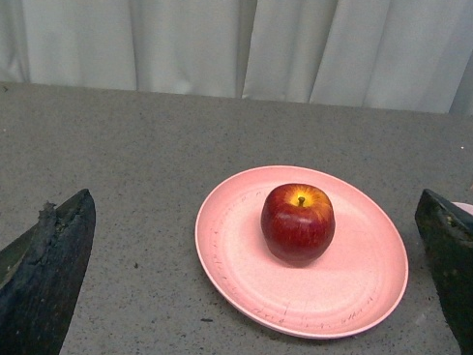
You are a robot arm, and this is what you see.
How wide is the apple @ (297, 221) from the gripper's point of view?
74 mm

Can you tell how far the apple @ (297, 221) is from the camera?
379 mm

